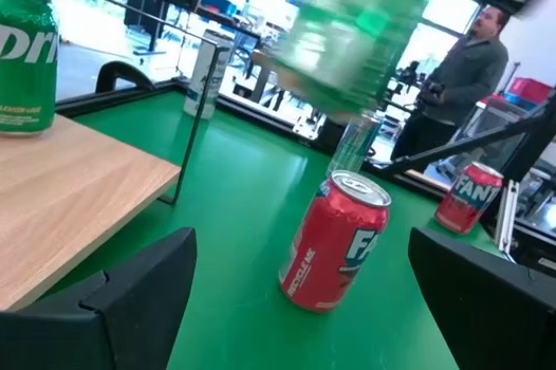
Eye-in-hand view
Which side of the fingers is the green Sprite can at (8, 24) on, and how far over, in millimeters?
Left: 214 mm
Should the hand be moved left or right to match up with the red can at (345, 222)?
Right
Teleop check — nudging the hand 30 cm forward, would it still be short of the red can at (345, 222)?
No
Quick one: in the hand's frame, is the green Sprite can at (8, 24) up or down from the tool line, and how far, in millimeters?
Up: 81 mm
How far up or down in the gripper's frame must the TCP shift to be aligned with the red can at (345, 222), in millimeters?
Down: 70 mm
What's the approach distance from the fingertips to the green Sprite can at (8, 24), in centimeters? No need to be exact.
19 cm
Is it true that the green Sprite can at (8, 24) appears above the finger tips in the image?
Yes
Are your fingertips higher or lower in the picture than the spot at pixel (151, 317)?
Higher
